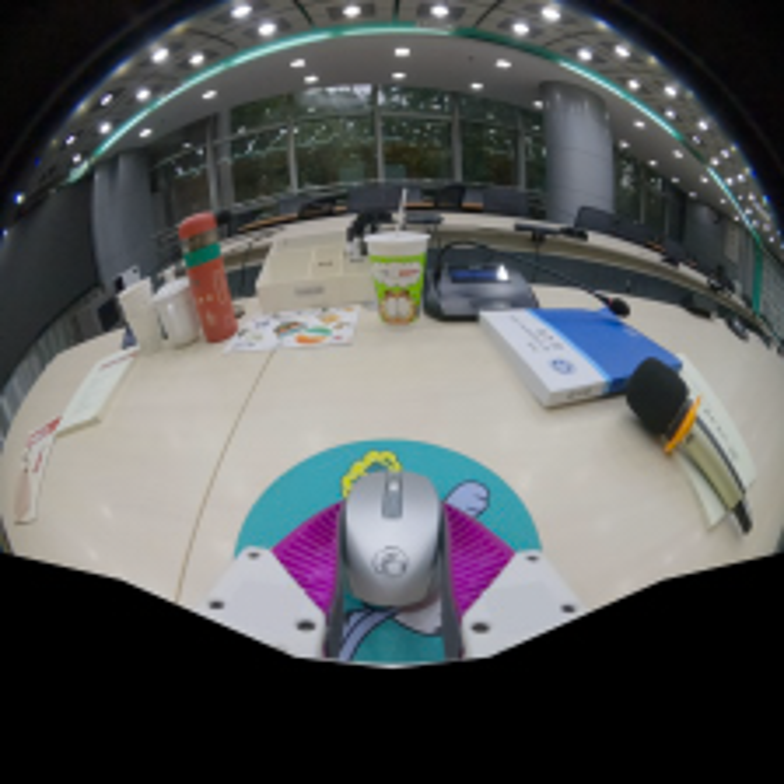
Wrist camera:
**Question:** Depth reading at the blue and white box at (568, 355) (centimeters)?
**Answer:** 33.2 cm

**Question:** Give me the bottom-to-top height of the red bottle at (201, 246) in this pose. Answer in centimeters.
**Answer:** 20.5 cm

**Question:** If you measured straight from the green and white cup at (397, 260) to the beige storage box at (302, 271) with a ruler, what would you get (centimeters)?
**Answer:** 23.9 cm

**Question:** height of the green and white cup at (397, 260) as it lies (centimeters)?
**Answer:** 13.3 cm

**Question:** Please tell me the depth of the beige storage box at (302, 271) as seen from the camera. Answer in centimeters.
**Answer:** 53.3 cm

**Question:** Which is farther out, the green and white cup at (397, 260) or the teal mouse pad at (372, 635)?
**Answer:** the green and white cup

